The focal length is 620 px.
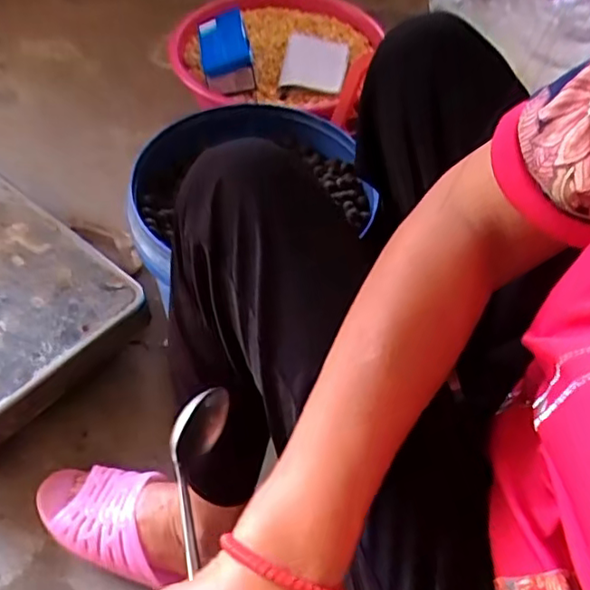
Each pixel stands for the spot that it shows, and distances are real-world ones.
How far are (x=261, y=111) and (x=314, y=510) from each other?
1.685ft

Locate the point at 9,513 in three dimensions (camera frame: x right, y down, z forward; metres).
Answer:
(-0.312, 0.239, 0.673)

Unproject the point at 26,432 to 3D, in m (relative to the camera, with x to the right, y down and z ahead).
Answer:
(-0.307, 0.158, 0.705)

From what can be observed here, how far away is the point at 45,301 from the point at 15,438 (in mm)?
160

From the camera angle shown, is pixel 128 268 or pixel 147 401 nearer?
pixel 147 401

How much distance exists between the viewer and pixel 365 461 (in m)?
0.29

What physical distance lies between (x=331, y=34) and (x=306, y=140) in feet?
1.51

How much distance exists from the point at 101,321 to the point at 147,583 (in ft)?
0.94

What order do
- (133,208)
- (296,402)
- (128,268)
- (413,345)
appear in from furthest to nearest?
(128,268)
(133,208)
(296,402)
(413,345)

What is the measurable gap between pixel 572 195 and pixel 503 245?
0.05 m

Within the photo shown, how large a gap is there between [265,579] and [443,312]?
0.16 meters

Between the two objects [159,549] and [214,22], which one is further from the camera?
[214,22]

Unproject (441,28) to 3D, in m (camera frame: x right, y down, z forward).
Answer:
(0.117, -0.213, 0.493)

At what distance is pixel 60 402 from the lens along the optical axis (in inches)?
28.49

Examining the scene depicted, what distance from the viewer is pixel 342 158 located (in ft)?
2.31

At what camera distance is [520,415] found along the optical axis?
1.165 feet

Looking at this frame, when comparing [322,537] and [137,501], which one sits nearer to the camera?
[322,537]

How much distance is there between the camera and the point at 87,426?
29.31 inches

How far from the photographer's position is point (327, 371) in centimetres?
33.0

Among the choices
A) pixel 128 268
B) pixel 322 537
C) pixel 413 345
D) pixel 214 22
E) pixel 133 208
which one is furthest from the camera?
pixel 214 22

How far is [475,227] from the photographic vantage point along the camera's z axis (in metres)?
0.33

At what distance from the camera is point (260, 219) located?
39.5 cm

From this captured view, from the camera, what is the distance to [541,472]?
321mm
